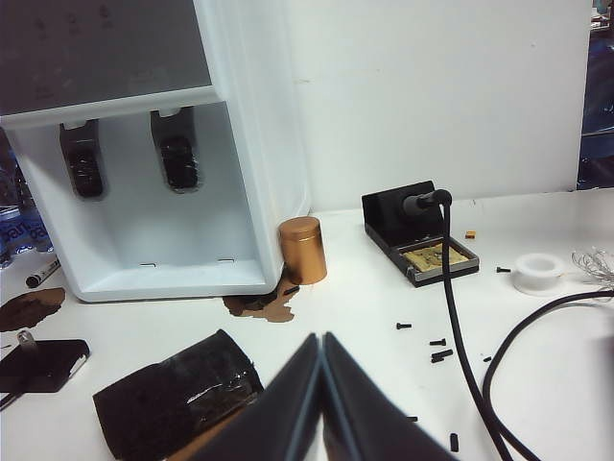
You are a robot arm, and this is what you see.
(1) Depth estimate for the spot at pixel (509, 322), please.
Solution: Its depth is about 37 centimeters.
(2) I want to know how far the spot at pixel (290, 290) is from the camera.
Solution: Maybe 47 centimeters.
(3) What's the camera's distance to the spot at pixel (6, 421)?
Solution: That's 35 centimeters.
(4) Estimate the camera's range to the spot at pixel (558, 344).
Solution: The spot at pixel (558, 344) sits about 34 centimeters away.
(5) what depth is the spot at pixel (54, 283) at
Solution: The spot at pixel (54, 283) sits about 58 centimeters away.
